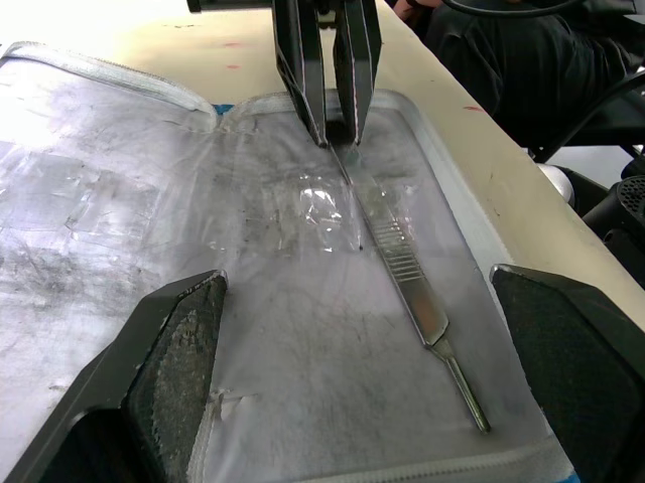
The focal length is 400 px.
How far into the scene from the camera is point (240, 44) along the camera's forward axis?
0.781ft

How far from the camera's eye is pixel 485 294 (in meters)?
0.102

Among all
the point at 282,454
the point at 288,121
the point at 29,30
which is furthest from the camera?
the point at 29,30

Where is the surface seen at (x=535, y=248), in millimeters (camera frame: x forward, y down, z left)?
(126, 2, -67)

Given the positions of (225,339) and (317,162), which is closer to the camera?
(225,339)

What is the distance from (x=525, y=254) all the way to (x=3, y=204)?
151mm

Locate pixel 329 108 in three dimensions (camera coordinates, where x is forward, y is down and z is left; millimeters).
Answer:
(163, -55, -2)

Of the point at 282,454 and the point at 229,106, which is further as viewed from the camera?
the point at 229,106

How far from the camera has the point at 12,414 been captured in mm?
71

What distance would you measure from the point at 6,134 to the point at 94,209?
0.150 ft

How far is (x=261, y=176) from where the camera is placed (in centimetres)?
13.2

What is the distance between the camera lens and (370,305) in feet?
0.324

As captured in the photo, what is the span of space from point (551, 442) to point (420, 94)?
16.9 centimetres

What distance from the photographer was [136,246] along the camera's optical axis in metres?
0.104

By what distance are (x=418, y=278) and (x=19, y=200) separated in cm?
11.1

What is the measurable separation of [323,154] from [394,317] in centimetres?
6.9

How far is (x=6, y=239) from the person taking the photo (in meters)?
0.097

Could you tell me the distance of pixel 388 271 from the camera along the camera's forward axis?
10.7 cm

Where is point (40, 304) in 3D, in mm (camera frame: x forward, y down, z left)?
(86, 14, 62)

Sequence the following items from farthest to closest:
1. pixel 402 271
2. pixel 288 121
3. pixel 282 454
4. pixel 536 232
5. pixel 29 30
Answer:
1. pixel 29 30
2. pixel 288 121
3. pixel 536 232
4. pixel 402 271
5. pixel 282 454

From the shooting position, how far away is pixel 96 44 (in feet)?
0.760

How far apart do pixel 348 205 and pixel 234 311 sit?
49 mm

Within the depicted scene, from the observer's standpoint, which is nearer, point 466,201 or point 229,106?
point 466,201
